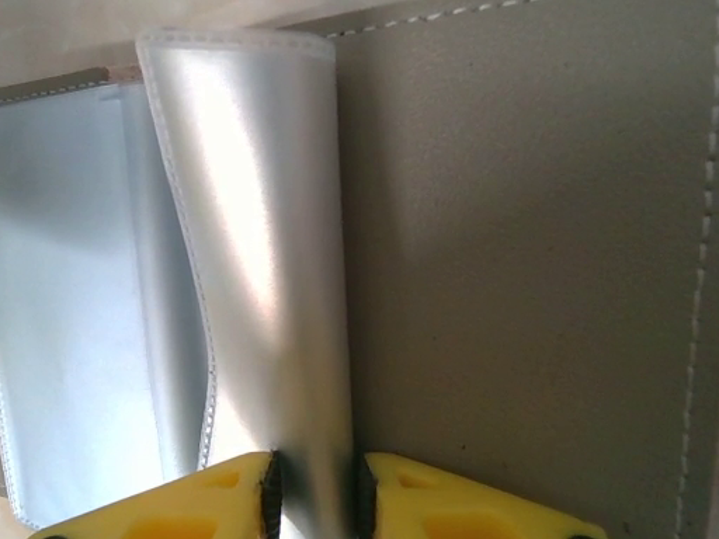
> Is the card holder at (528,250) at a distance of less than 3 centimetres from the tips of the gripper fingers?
No.
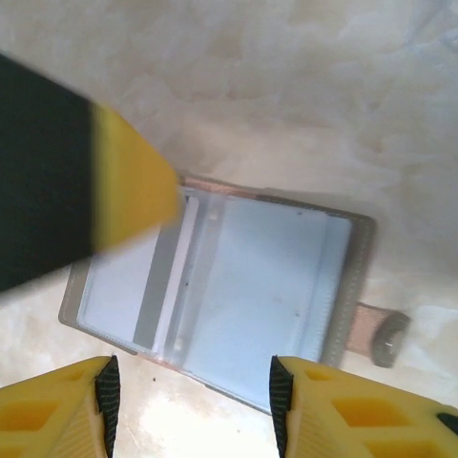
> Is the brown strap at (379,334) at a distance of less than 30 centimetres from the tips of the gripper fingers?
Yes.
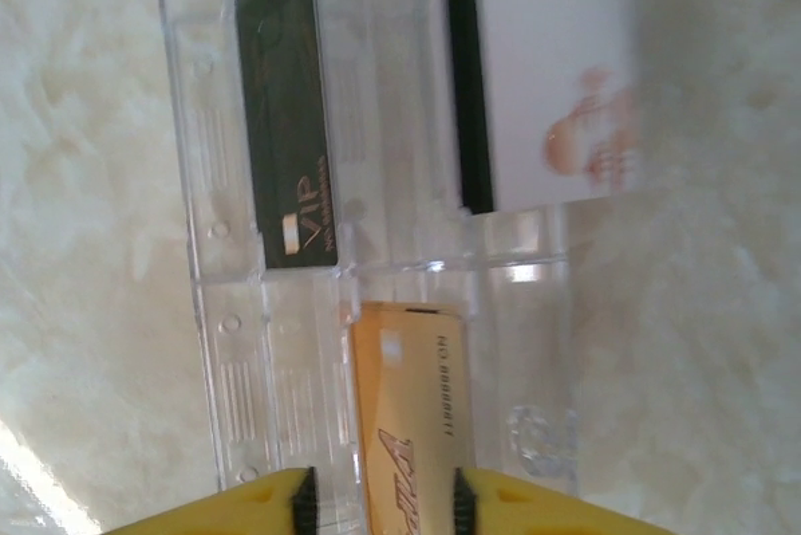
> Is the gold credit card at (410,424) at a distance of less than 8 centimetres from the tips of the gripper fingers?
Yes.
